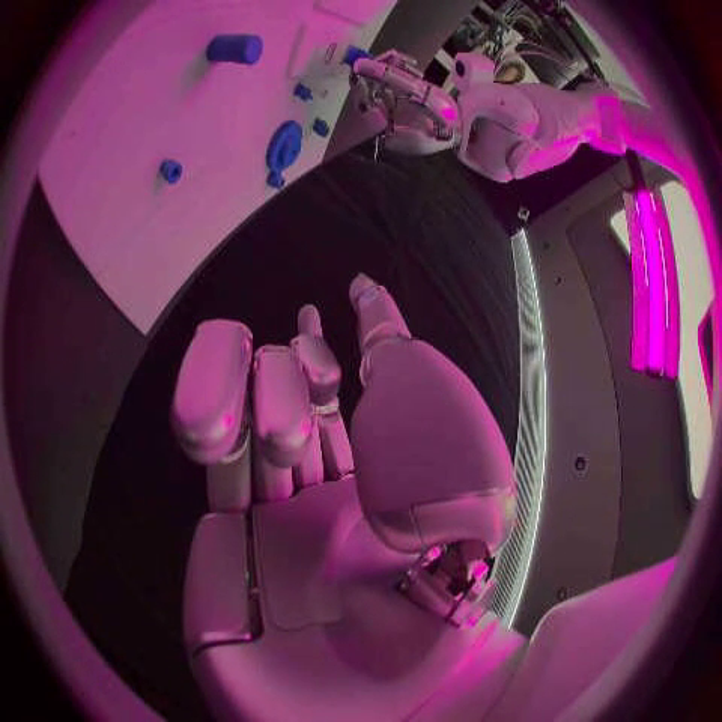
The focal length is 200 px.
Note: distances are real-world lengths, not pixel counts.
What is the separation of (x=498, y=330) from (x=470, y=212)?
3.109ft

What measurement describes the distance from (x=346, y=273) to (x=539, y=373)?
70.63 inches

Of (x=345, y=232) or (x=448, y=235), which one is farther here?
(x=448, y=235)

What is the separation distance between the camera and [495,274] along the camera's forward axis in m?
1.421

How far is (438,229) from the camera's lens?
43.71 inches

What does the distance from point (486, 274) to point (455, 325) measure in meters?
0.726

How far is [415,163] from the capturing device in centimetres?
123.4

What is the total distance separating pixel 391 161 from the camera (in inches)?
42.13

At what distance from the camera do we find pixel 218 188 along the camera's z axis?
0.158 m

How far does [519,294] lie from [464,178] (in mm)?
1196

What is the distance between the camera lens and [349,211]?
30.78 inches

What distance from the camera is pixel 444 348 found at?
875mm

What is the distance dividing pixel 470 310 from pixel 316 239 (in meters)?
0.905

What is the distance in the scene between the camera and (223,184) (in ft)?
0.524

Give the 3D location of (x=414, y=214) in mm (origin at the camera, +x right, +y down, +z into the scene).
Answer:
(331, -670, 1021)

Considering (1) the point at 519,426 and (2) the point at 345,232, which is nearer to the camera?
(2) the point at 345,232

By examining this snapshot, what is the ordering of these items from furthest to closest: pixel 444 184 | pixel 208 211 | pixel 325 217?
1. pixel 444 184
2. pixel 325 217
3. pixel 208 211

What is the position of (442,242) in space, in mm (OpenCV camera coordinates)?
(527, -575, 1095)

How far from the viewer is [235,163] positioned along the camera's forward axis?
0.509ft

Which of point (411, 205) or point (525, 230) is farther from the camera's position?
point (525, 230)

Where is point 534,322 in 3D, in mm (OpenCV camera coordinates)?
(1733, -293, 1506)

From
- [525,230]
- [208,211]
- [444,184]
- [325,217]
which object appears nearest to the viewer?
[208,211]

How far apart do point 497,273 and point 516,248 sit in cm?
110.2
